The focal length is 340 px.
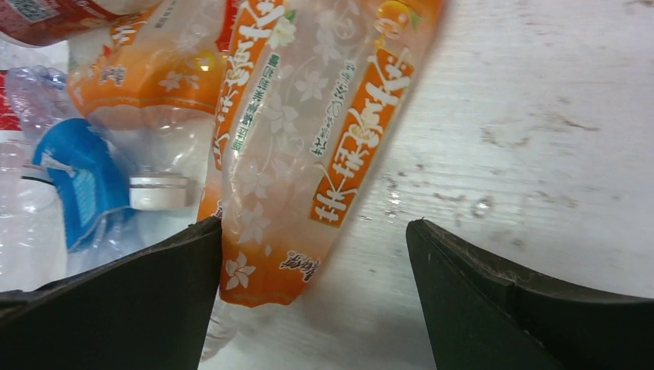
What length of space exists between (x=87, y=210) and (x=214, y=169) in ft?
0.378

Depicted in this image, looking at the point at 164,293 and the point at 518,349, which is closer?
the point at 518,349

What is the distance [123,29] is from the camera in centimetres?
16.9

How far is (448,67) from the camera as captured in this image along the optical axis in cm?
15.8

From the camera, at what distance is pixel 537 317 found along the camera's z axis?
0.062 metres

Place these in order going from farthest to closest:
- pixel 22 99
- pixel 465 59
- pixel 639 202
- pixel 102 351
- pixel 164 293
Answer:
pixel 22 99
pixel 465 59
pixel 639 202
pixel 164 293
pixel 102 351

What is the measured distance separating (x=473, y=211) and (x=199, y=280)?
114 millimetres

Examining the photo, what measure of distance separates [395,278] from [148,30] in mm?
170

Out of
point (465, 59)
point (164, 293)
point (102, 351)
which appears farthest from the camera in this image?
point (465, 59)

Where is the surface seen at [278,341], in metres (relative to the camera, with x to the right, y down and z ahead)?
(-0.024, 0.080, 0.170)

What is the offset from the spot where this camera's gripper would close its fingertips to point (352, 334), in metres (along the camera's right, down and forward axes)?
(0.016, 0.052, 0.007)

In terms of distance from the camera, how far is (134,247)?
8.18 inches

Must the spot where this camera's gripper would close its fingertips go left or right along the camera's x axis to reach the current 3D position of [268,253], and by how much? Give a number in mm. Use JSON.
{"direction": "left", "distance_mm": 20}

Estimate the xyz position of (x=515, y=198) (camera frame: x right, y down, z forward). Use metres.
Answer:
(0.080, 0.006, 0.139)

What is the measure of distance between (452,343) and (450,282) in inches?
0.73

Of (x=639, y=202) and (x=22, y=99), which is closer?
(x=639, y=202)

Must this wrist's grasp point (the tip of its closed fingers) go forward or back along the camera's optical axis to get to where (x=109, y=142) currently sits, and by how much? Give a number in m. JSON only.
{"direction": "forward", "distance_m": 0.050}

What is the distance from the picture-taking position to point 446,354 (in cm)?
10.7

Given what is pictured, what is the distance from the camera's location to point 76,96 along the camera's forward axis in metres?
0.186

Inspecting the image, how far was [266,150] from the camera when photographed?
0.133m

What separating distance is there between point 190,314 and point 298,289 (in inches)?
1.88

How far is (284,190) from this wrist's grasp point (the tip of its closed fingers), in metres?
0.025

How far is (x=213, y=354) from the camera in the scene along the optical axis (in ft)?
0.599

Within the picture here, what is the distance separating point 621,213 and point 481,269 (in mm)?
80

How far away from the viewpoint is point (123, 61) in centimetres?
16.5

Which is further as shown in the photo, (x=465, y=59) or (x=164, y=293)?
(x=465, y=59)

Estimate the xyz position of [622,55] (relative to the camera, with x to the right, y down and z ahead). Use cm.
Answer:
(11.9, -5.1, 13.2)
